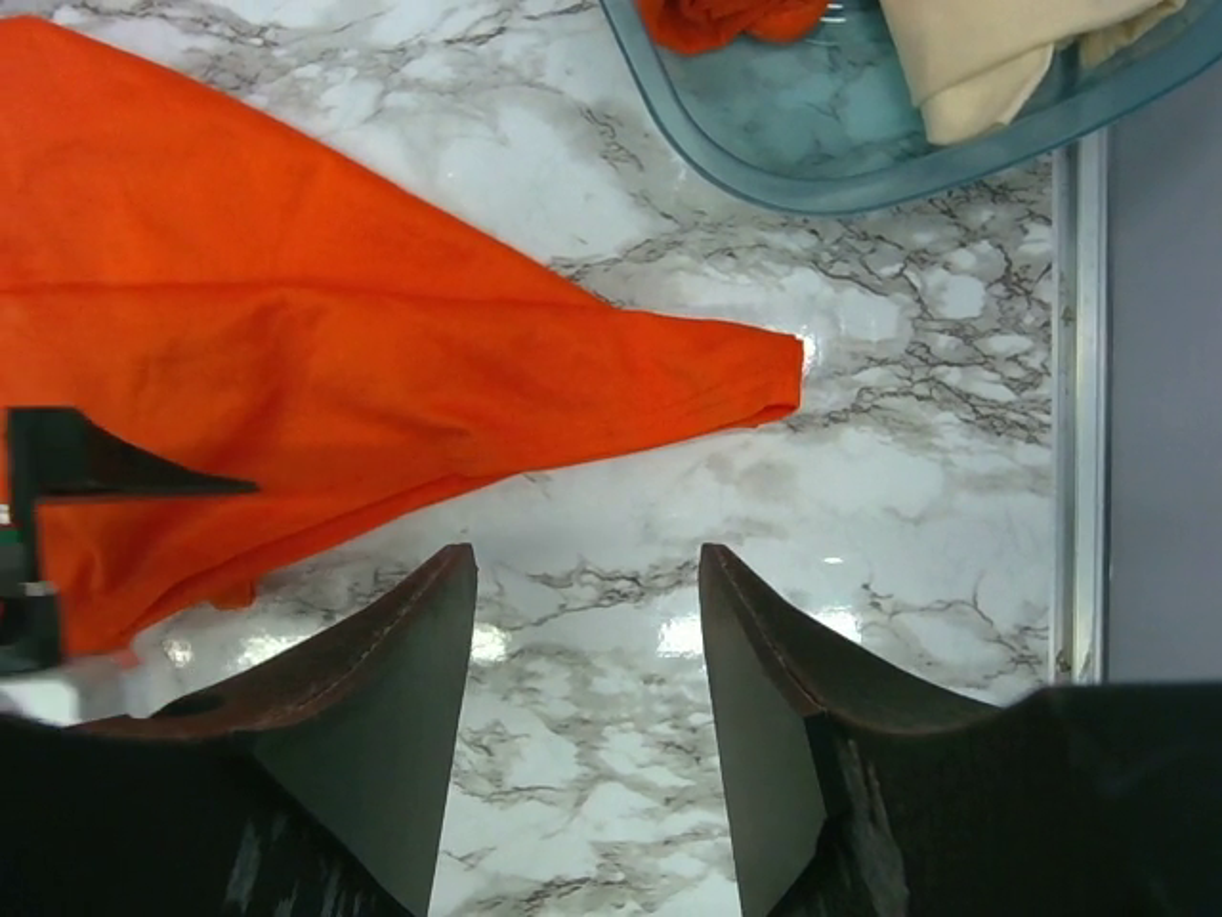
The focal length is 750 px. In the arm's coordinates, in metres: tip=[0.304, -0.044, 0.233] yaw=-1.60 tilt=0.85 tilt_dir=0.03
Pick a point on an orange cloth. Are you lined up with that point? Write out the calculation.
Orange cloth: at (260, 314)
Spot straight below the gripper: (633, 490)
Error right in the image ≈ -0.172 m
Error up in the image ≈ 0.085 m
Image right, in the arm's axes = (cos(yaw), sin(yaw)) = (cos(-1.60), sin(-1.60)) = (-0.029, -1.000)
Image up, in the arm's axes = (-sin(yaw), cos(yaw)) = (1.000, -0.029)
Move = error right × image right + error up × image up = -0.172 × (-0.029, -1.000) + 0.085 × (1.000, -0.029) = (0.090, 0.170) m
Goal = tip + move = (0.304, -0.044) + (0.090, 0.170) = (0.394, 0.126) m
Length of the move = √(0.090² + 0.170²) = 0.192 m
Lined up (within 0.02 m)? 0.192 ≥ 0.02, so no
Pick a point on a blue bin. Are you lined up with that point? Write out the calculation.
Blue bin: at (808, 125)
Spot straight below the gripper: (633, 490)
Error right in the image ≈ 0.085 m
Error up in the image ≈ 0.174 m
Image right, in the arm's axes = (cos(yaw), sin(yaw)) = (cos(-1.60), sin(-1.60)) = (-0.029, -1.000)
Image up, in the arm's axes = (-sin(yaw), cos(yaw)) = (1.000, -0.029)
Move = error right × image right + error up × image up = 0.085 × (-0.029, -1.000) + 0.174 × (1.000, -0.029) = (0.172, -0.090) m
Goal = tip + move = (0.304, -0.044) + (0.172, -0.090) = (0.476, -0.134) m
Length of the move = √(0.172² + (-0.090)²) = 0.194 m
Lined up (within 0.02 m)? 0.194 ≥ 0.02, so no
